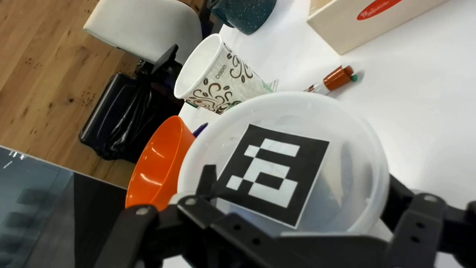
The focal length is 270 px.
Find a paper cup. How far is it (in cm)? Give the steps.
Location: (218, 82)
Opposite edges: (197, 105), (242, 61)
Size in the image = sqrt((242 - 197)^2 + (105 - 61)^2) = 63 px
Real size: about 7.6 cm
Distance from the camera = focal length * real size / size in the image = 270 * 7.6 / 63 = 32.6 cm
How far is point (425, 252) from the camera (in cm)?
7.8
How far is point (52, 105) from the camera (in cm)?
171.8
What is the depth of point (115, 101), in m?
1.652
